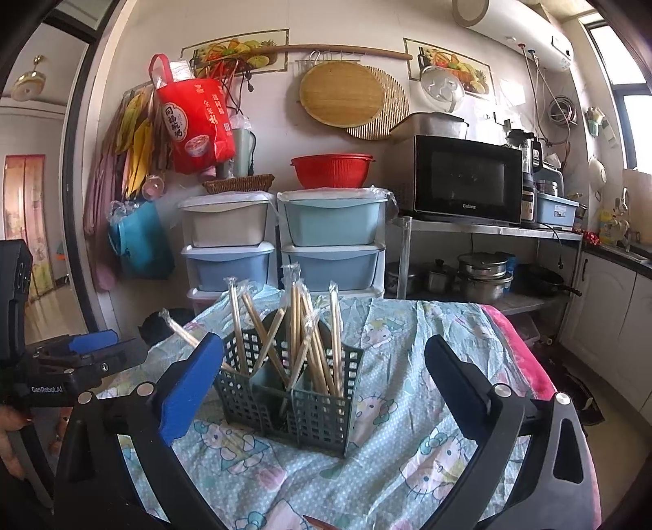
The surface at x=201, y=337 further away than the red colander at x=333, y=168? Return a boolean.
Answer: false
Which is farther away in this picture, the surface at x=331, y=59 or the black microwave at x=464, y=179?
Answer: the surface at x=331, y=59
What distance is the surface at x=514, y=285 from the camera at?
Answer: 105.7 centimeters
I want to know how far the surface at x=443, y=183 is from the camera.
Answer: 69.5 centimeters
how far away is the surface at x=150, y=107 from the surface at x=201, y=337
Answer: 117.5 centimeters
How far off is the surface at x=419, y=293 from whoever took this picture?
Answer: 102.8 centimeters
